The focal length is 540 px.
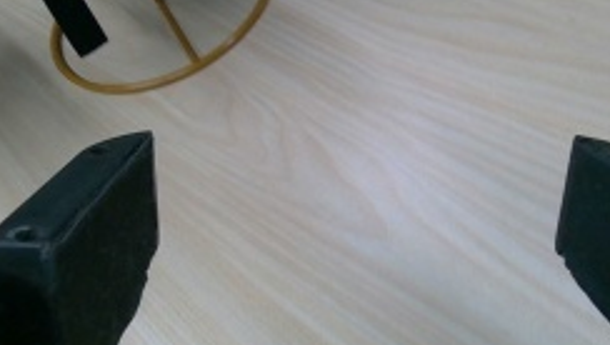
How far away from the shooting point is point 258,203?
0.262m

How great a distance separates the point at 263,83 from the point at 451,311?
155mm

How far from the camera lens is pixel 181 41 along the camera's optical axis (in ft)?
1.086

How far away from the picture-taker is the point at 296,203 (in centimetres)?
25.7

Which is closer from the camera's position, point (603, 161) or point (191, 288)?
point (603, 161)

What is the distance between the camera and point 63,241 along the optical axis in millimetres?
66

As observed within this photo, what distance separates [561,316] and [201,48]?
23.7 cm

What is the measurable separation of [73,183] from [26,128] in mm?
291

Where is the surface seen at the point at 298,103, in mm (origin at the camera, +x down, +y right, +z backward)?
(-37, -3, -286)

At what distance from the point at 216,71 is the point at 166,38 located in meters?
0.052

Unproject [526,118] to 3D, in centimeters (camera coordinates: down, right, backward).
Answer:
(-2.5, 10.1, -24.8)

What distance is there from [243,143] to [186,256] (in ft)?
0.209

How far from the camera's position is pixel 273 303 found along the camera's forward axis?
0.235 m

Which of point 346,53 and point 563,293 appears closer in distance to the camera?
point 563,293

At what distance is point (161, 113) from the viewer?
308 millimetres

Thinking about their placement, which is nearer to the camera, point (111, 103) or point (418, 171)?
point (418, 171)

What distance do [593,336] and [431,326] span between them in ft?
0.188

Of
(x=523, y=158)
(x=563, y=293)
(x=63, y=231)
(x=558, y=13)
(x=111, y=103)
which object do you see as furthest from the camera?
(x=111, y=103)

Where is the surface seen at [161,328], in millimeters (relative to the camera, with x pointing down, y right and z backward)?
(68, -63, -243)

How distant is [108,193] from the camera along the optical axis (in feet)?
0.252

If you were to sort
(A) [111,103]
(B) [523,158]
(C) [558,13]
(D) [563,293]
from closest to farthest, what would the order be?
(D) [563,293]
(B) [523,158]
(C) [558,13]
(A) [111,103]

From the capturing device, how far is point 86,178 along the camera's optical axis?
0.079m

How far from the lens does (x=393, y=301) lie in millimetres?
223
